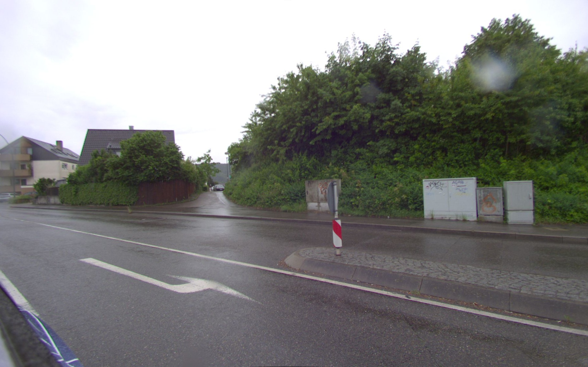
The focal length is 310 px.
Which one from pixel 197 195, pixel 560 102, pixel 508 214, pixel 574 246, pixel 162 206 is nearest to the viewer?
pixel 574 246

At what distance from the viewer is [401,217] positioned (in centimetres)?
1261

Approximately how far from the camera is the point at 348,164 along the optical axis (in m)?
16.7

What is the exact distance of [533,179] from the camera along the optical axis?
12.3 metres

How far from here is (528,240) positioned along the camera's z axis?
810 centimetres

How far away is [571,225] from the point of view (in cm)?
1030

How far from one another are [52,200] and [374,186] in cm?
3270

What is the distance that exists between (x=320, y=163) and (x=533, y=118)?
9742mm

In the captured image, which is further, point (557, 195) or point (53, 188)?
point (53, 188)

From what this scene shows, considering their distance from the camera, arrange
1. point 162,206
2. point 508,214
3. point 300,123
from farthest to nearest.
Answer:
point 162,206 > point 300,123 > point 508,214

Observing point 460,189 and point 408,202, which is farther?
point 408,202

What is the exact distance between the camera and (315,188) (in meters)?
15.5

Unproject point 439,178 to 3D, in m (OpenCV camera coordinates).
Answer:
(6.95, -0.18, 14.10)

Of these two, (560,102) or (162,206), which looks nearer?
(560,102)

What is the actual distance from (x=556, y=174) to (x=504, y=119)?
9.66 ft

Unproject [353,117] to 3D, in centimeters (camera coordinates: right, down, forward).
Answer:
(325, -322, 1551)

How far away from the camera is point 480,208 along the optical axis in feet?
36.2

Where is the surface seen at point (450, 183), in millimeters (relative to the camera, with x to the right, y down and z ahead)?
(6110, 45, 11563)

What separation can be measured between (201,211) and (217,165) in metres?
31.4

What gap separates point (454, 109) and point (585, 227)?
647 centimetres

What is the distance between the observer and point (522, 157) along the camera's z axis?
1320cm

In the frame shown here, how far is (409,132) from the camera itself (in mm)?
15674

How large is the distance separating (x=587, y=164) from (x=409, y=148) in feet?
22.5
